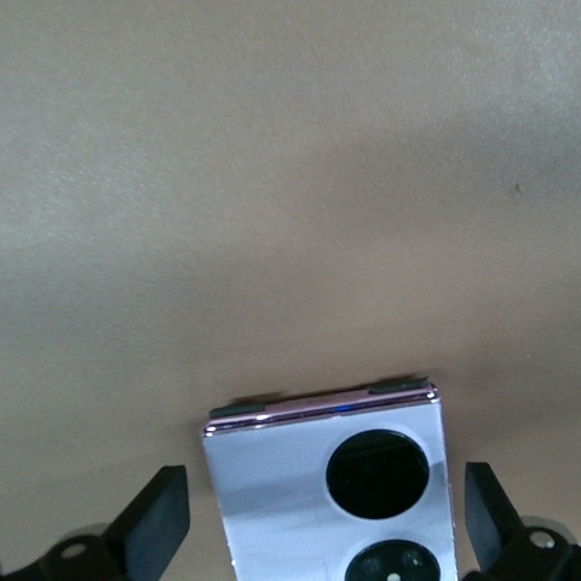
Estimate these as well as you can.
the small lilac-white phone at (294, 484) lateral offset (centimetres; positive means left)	1.0
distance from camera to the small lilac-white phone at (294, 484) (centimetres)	14.8
